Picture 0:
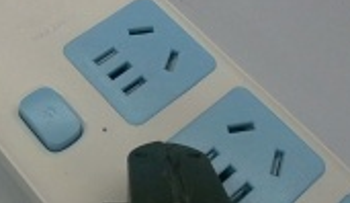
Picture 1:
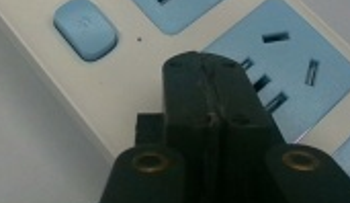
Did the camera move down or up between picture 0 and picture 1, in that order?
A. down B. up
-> A
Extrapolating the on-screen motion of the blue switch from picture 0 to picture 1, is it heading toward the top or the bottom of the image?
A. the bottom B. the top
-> B
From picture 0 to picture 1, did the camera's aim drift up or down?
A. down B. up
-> A
